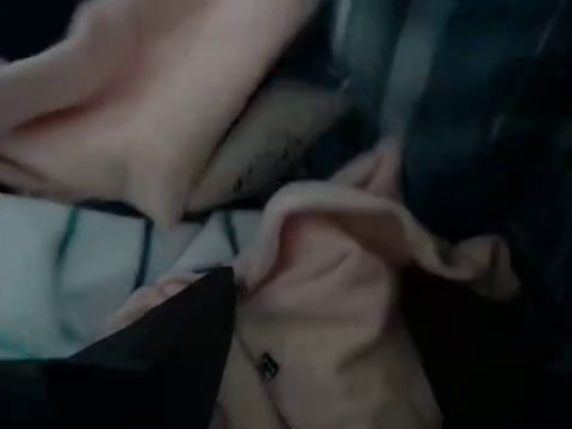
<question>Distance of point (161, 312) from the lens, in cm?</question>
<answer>~7.5 cm</answer>
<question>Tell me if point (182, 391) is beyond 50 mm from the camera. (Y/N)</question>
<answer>Y</answer>
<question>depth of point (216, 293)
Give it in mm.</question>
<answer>~87 mm</answer>
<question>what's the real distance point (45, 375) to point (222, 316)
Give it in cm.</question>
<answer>~5.6 cm</answer>
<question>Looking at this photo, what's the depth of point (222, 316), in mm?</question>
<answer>~89 mm</answer>
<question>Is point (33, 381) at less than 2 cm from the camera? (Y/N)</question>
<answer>N</answer>
